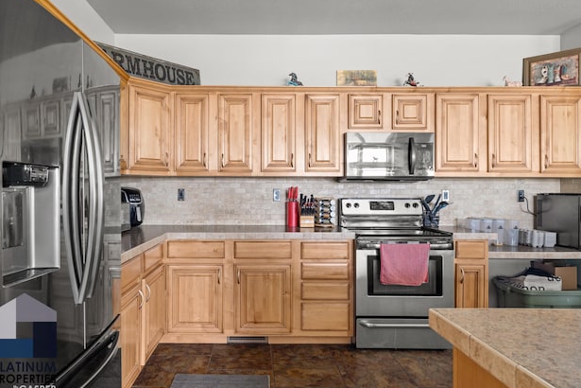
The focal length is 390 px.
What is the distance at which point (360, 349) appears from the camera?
10.3 ft

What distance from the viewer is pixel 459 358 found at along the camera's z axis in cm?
110

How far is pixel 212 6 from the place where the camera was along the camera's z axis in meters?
3.25

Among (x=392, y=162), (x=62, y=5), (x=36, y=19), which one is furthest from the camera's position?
(x=392, y=162)

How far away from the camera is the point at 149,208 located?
12.3 feet

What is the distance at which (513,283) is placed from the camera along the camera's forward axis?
3.26 meters

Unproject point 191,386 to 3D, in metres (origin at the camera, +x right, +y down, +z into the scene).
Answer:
(-0.64, 1.24, 2.52)

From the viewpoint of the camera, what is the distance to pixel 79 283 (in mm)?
1401

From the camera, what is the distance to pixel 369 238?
3155 mm

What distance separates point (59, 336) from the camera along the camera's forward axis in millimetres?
1270

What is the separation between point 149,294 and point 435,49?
339 cm

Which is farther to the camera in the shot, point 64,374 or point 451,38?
point 451,38

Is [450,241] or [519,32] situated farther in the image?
[519,32]

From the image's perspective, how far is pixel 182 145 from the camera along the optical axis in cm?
346

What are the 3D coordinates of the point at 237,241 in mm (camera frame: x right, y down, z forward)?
(-433, 390, 3206)

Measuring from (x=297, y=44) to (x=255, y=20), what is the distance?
495 mm

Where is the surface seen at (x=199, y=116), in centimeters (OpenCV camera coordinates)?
(-80, -68, 346)

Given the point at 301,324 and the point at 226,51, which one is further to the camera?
the point at 226,51

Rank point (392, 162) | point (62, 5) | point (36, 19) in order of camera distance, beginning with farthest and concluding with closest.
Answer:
1. point (392, 162)
2. point (62, 5)
3. point (36, 19)

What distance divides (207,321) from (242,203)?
1.13m

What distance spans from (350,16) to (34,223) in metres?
3.09

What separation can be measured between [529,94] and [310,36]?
2056mm

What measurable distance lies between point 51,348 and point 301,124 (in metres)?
2.66
